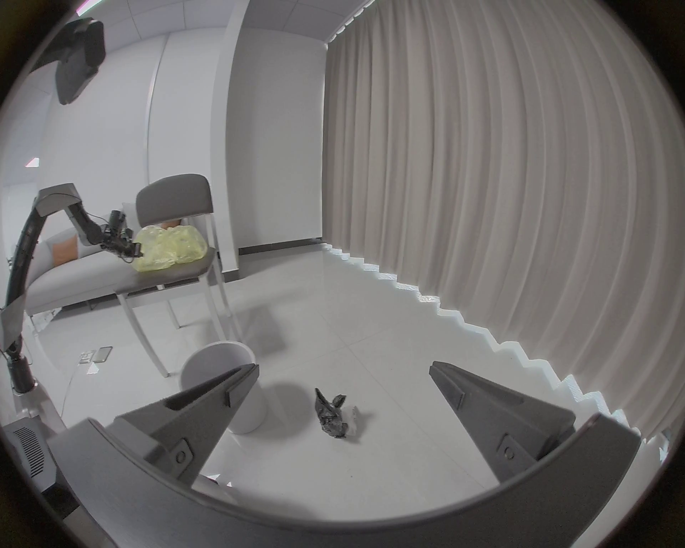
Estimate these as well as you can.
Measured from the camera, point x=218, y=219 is 122.2 cm away.
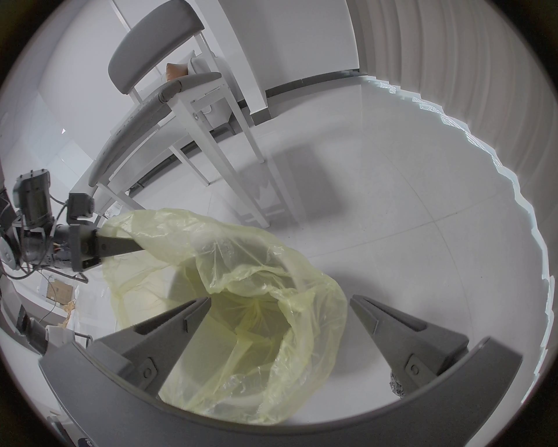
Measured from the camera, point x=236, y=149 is 88.4 cm away.
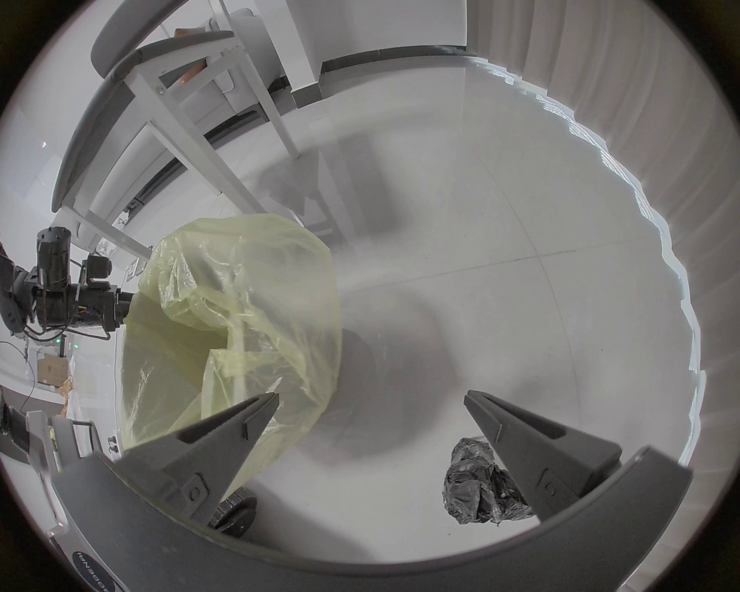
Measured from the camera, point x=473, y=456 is 19.8 cm away.
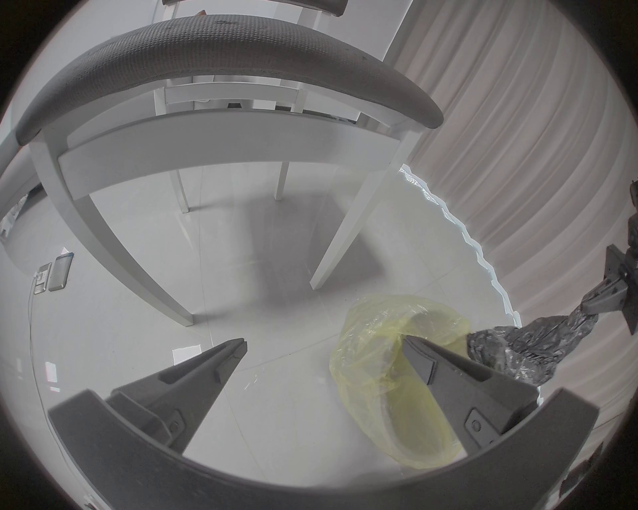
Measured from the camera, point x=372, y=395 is 15.1 cm away.
